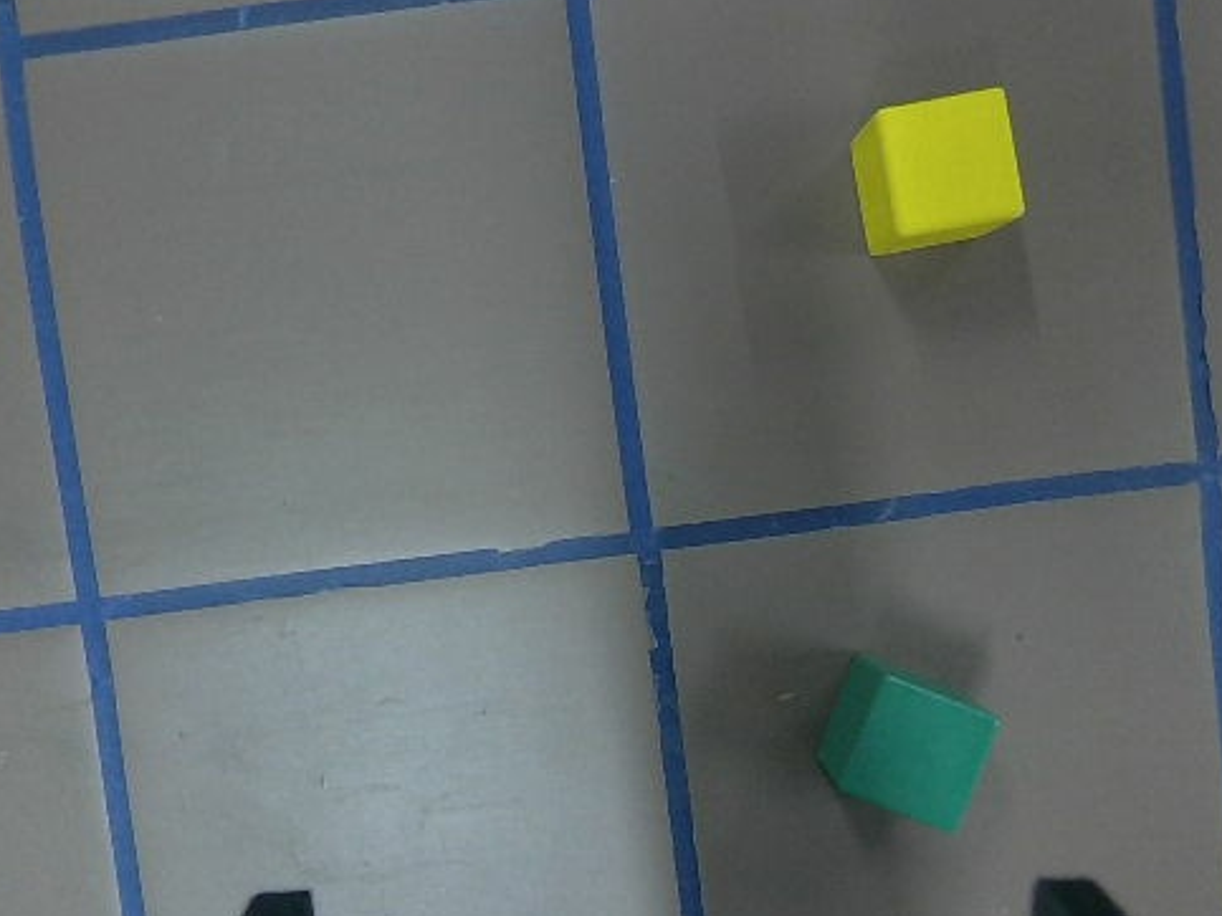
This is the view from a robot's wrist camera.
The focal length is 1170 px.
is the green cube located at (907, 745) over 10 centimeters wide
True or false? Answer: false
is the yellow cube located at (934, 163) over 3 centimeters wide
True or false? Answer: true
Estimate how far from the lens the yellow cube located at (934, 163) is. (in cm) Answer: Close to 45 centimeters.
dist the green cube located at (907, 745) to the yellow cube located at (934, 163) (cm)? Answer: The distance is about 22 centimeters.
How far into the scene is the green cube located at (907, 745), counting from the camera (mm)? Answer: Estimated at 454 millimeters.
